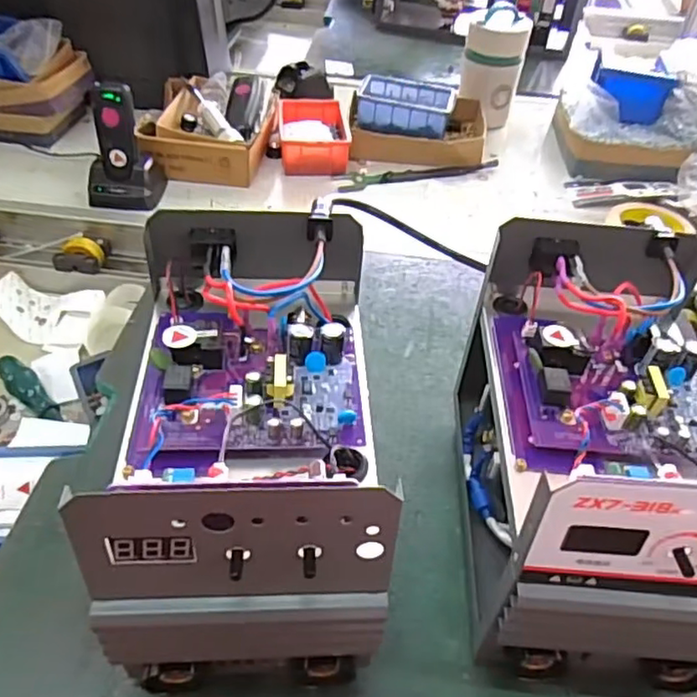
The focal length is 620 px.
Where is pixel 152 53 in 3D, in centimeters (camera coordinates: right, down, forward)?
(-29.8, -45.0, 94.9)

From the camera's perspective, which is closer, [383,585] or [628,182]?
[383,585]

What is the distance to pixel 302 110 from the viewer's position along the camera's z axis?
0.95m

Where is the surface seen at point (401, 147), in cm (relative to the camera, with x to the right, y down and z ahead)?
(7.6, -28.8, 89.4)

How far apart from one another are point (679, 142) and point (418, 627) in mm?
777

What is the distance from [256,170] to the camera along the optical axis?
868mm

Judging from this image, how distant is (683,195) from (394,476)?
0.58 metres

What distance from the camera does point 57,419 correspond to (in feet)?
2.11

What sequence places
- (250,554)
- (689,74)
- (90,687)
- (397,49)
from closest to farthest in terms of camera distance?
1. (250,554)
2. (90,687)
3. (689,74)
4. (397,49)

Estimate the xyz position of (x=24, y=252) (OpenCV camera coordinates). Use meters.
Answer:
(-0.409, -0.121, 0.786)

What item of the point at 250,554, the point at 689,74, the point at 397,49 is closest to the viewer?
the point at 250,554

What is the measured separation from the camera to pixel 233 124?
0.89m

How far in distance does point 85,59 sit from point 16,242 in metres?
0.32

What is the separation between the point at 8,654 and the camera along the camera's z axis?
1.315ft

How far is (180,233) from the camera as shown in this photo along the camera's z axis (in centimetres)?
43.4

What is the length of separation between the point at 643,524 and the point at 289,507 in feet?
0.56

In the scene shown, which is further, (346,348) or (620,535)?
(346,348)

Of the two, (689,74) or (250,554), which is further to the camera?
(689,74)

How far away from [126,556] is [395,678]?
0.21 metres

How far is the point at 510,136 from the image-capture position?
0.99m

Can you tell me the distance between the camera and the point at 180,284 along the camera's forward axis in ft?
1.48

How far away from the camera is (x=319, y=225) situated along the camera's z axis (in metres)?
0.43

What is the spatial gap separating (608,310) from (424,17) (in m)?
1.29
